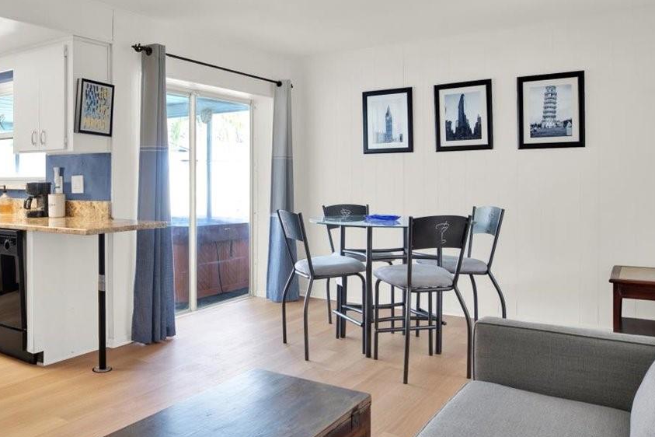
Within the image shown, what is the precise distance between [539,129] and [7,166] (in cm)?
438

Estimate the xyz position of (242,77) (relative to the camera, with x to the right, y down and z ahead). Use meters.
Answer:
(-0.79, -1.29, 5.28)

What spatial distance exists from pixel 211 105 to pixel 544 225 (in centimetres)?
294

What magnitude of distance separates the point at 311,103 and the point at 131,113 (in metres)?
2.18

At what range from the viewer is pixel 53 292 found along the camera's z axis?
366 cm

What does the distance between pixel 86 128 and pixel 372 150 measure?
2.67 meters

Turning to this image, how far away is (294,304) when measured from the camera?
565cm

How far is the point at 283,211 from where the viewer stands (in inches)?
168

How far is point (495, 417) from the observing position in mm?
1890

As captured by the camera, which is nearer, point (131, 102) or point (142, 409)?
point (142, 409)

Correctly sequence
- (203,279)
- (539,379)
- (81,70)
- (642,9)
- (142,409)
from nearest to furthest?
(539,379), (142,409), (81,70), (642,9), (203,279)

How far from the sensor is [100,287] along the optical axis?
3576 millimetres

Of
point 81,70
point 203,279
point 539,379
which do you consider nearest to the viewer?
point 539,379

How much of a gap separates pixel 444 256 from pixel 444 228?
95 centimetres

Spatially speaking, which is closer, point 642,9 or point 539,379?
point 539,379

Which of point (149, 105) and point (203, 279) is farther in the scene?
point (203, 279)

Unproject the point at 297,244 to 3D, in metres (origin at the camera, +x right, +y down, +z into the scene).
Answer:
(-0.32, 0.24, 5.82)

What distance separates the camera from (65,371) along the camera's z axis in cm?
353

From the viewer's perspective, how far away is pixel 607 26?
4646 mm

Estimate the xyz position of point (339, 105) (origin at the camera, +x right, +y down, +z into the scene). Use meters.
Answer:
(0.09, -1.10, 5.75)

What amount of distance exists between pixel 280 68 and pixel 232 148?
0.90 m

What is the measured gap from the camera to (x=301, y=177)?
5.95 metres

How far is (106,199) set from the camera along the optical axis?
160 inches
